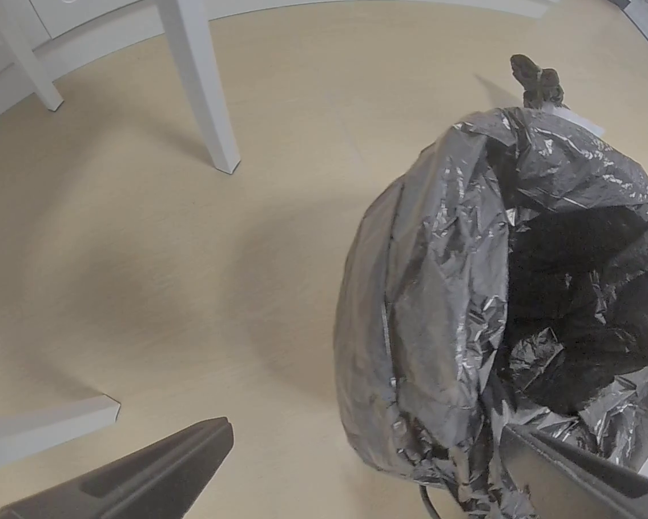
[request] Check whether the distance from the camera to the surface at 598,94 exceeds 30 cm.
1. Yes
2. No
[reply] 1
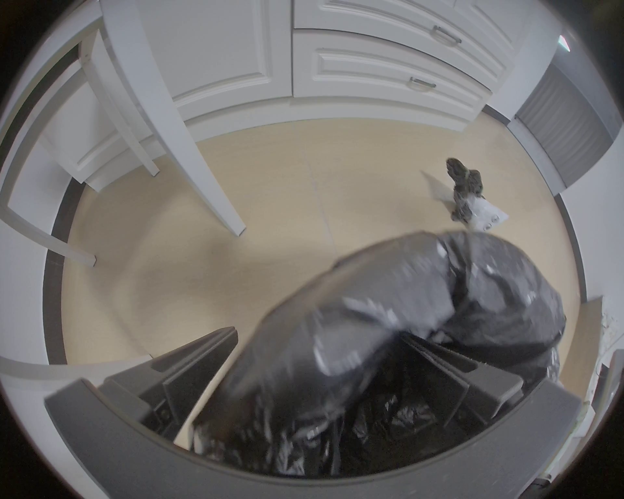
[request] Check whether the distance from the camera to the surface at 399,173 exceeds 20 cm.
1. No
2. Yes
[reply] 2
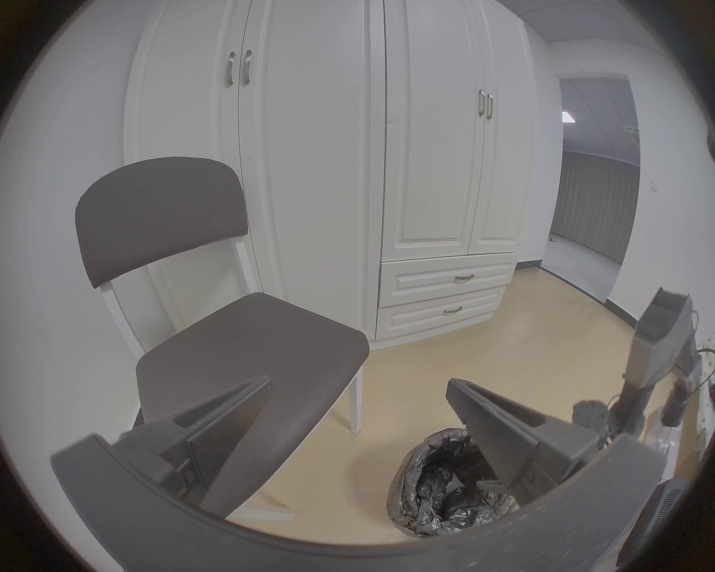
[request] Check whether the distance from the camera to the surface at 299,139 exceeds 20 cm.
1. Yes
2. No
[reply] 1
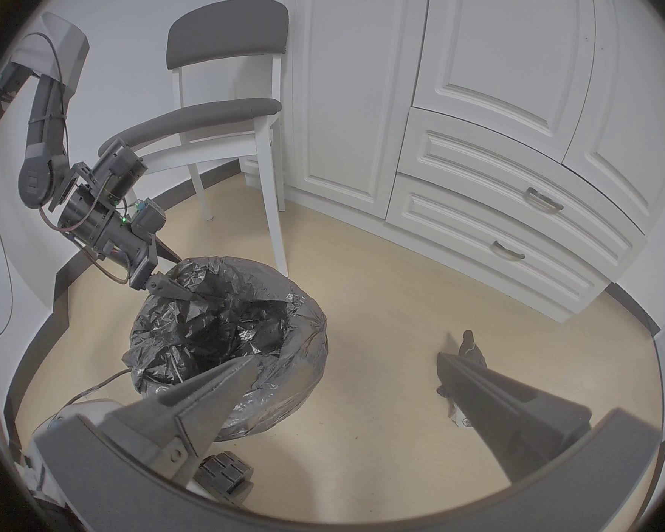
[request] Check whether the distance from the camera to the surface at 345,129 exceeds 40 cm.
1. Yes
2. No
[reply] 1
